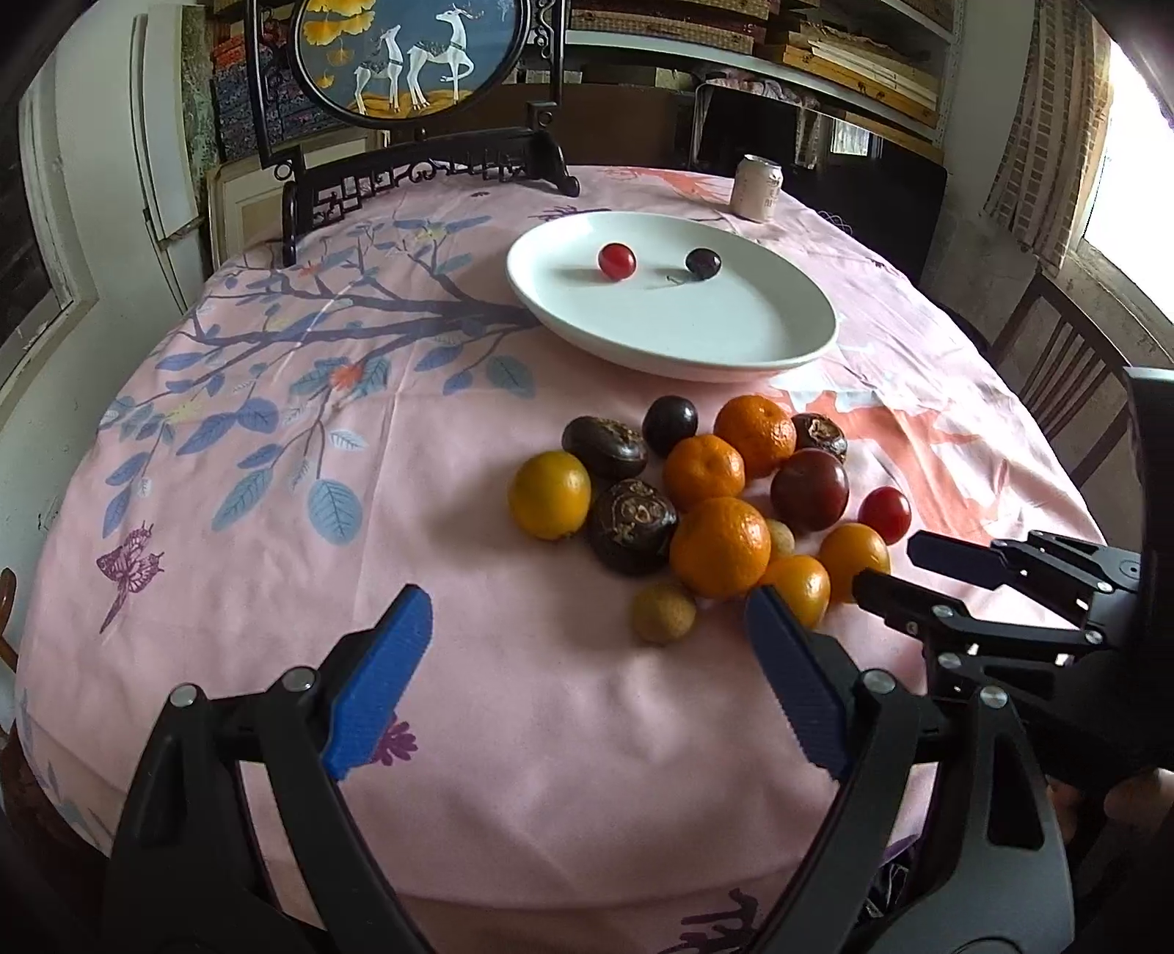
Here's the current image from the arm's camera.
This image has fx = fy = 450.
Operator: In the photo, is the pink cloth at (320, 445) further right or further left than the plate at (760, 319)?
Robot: left
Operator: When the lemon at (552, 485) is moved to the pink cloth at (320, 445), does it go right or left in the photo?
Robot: left
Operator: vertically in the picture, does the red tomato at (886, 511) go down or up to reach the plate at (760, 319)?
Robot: up
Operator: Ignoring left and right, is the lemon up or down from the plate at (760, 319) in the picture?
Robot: down
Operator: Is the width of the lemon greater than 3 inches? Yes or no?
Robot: no
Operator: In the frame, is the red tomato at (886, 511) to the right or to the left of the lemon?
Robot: right
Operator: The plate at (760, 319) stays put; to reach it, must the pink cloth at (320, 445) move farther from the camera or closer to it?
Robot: farther
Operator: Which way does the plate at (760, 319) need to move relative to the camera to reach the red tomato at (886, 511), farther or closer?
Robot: closer
